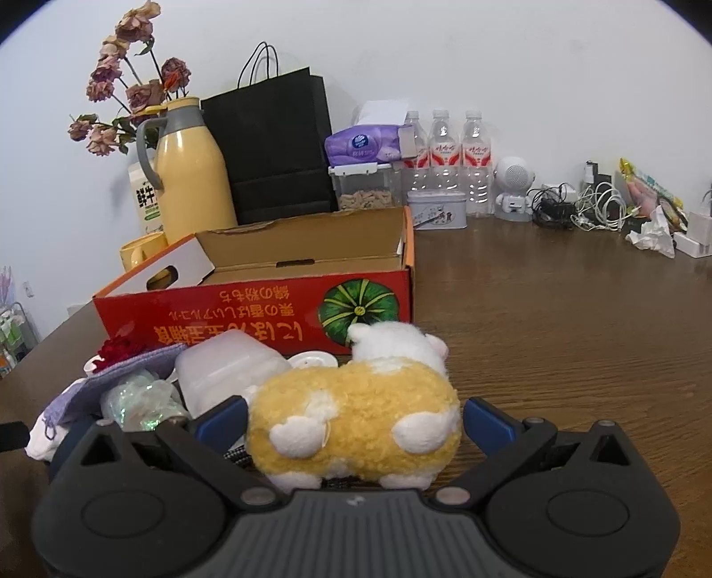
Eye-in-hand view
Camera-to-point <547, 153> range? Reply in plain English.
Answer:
Relative to the camera, point <547, 153> sits at a depth of 565 mm.
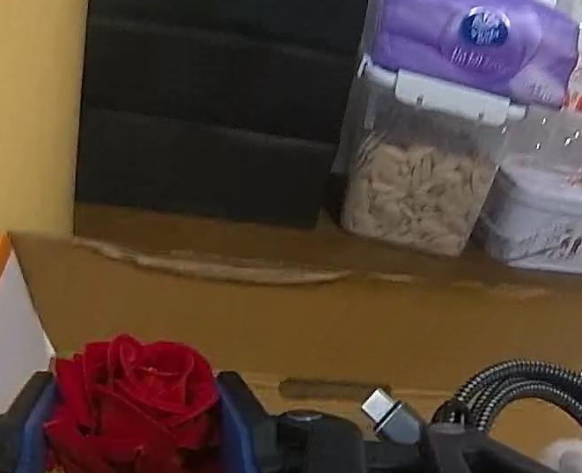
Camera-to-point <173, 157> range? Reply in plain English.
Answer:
Relative to the camera, point <173, 157> sits at a depth of 435 mm.
